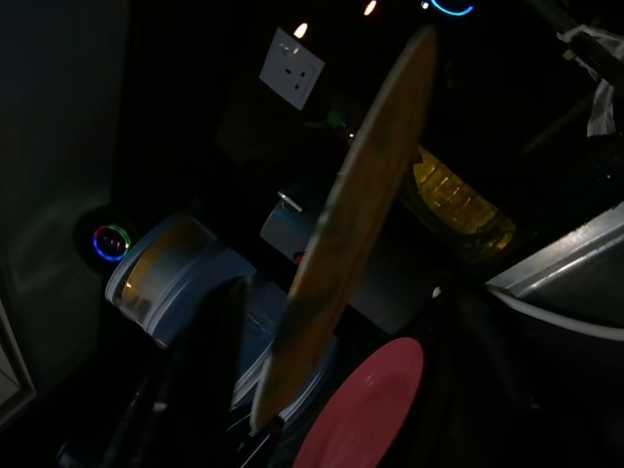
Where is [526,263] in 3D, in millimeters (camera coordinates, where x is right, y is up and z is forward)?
(231, -40, 419)

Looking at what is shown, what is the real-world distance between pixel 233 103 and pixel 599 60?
488mm

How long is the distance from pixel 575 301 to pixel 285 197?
0.315 meters

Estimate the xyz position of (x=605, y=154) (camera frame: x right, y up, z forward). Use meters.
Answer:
(0.301, 0.074, 0.397)

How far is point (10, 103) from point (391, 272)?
24.23 inches

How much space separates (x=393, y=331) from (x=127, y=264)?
0.455 meters

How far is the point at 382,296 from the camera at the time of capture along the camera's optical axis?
521 millimetres

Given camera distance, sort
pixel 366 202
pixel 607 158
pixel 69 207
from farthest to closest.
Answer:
pixel 69 207 → pixel 607 158 → pixel 366 202

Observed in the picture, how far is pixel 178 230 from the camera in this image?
2.300 feet

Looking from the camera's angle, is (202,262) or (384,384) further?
(202,262)

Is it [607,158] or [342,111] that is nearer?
[607,158]

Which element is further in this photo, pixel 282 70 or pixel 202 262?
pixel 202 262

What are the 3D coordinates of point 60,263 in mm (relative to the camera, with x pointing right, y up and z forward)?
(-600, -88, 928)

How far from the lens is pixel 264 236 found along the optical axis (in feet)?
1.873

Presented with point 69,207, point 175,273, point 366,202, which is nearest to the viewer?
point 366,202

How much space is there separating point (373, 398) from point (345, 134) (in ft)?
1.062

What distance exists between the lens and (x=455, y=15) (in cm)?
41.8

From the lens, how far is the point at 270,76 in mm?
572

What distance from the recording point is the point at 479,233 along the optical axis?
47.4 centimetres

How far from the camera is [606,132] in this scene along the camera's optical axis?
1.075 feet

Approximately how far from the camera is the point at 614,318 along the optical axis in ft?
1.231

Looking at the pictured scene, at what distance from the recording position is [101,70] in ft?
2.152

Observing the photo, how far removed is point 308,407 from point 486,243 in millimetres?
393
